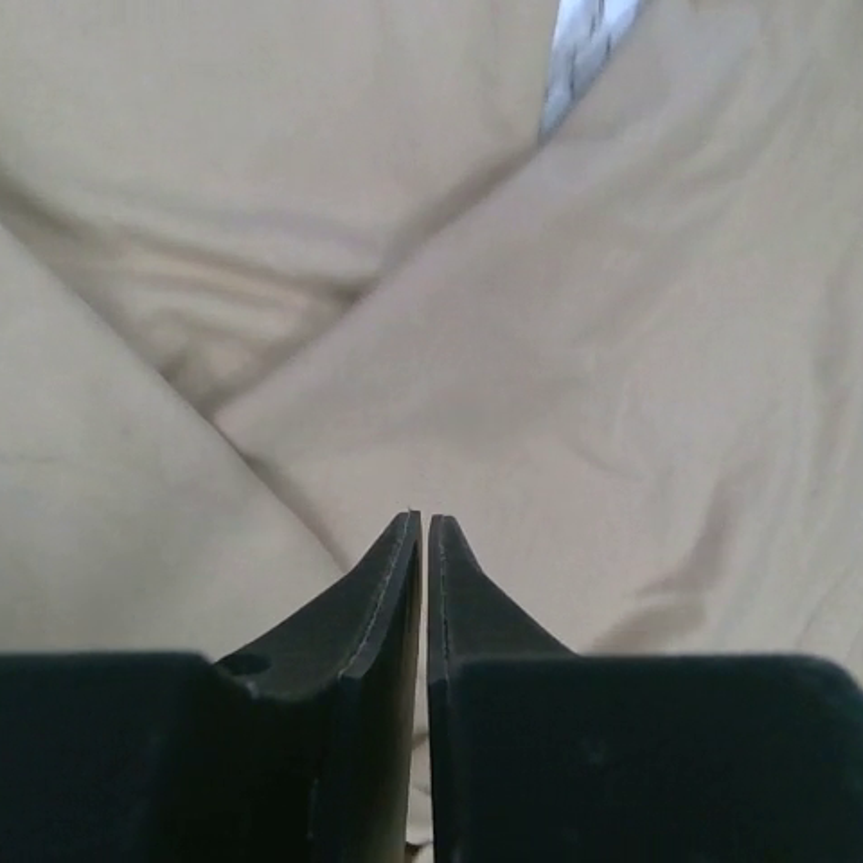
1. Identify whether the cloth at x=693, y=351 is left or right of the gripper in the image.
I'd say right.
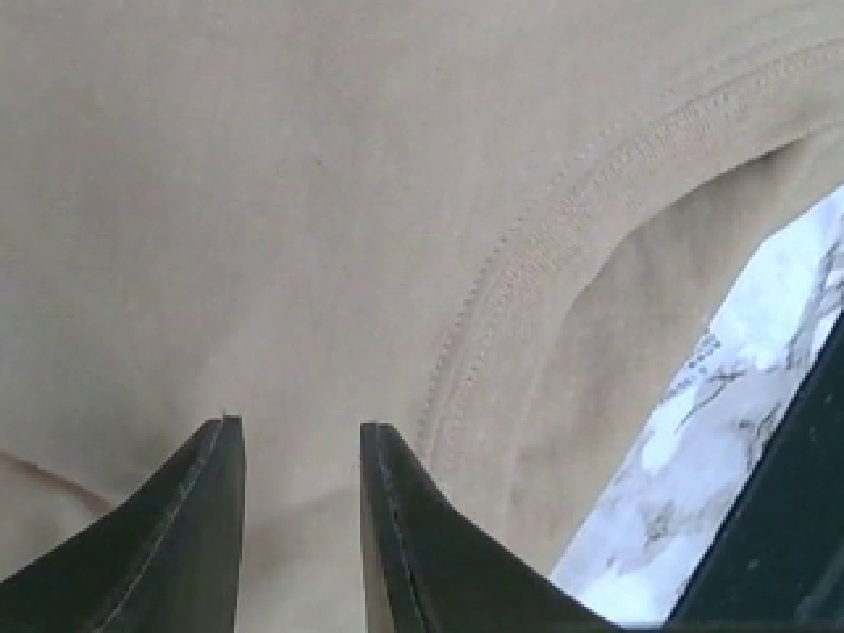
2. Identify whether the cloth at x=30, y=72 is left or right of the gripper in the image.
I'd say left.
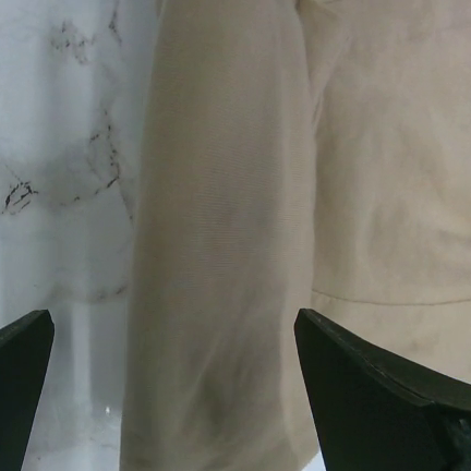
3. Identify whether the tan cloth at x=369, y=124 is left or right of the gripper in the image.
I'd say right.
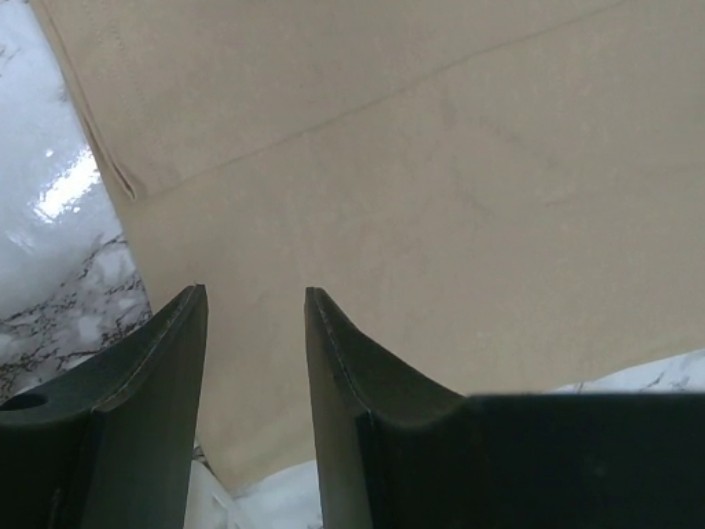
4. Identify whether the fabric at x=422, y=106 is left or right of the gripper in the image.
I'd say right.
